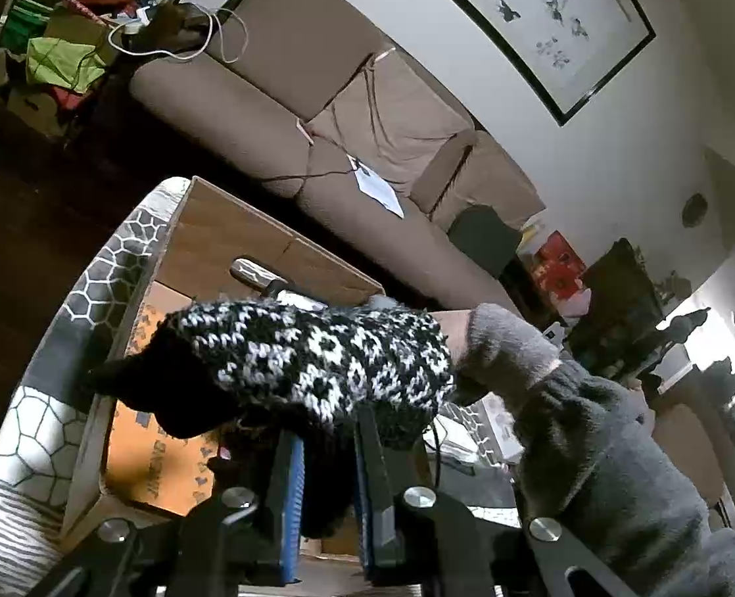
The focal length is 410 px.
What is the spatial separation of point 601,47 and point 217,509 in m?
2.502

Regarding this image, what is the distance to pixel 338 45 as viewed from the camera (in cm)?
137.9

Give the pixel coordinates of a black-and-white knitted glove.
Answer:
(320, 363)

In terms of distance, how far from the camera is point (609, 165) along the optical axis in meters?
2.133

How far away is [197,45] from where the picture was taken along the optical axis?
1.024m

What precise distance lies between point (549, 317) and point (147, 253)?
1.787 meters

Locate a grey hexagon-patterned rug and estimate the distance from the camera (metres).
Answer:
(50,422), 0.252 metres

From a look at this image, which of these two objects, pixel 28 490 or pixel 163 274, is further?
pixel 163 274

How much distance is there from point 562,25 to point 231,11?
5.218 feet

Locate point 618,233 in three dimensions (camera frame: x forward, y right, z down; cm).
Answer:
(248.8, 180.9, -48.2)

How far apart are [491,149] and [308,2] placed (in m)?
1.052

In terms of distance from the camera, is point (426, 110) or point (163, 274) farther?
point (426, 110)

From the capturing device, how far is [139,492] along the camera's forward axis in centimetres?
26.4

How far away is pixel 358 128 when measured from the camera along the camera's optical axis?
1.492 metres

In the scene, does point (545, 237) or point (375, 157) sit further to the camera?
point (545, 237)

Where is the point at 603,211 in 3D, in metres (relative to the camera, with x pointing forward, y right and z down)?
(2.350, 1.590, -0.592)

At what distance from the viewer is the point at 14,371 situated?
55.0 centimetres

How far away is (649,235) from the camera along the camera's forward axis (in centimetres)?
253.3

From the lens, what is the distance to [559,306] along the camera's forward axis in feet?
8.051

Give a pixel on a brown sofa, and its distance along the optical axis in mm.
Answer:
[333,93], 1447 mm

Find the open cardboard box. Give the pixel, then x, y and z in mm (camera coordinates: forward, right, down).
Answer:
(202, 244), at (427, -184, -62)
